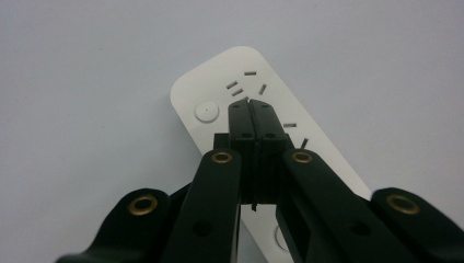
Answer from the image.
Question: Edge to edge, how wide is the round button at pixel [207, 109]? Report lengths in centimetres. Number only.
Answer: 1.4

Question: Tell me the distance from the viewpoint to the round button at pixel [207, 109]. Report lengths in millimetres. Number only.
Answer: 145

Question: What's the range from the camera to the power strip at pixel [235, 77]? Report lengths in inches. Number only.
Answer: 6.0

